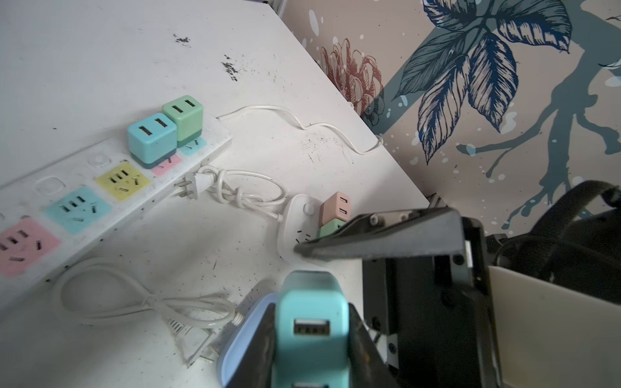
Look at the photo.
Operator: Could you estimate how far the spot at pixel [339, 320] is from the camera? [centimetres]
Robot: About 7.4 centimetres from the camera.
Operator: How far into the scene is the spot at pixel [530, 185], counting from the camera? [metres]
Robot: I'd say 0.481 metres.
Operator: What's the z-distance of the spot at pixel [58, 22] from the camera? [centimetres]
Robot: Depth: 30.4 centimetres.
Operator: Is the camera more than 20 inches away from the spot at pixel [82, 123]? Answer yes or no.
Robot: no
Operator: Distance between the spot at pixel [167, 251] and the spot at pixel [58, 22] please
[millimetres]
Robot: Roughly 346 millimetres.
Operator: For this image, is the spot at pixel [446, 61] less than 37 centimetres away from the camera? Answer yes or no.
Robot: no
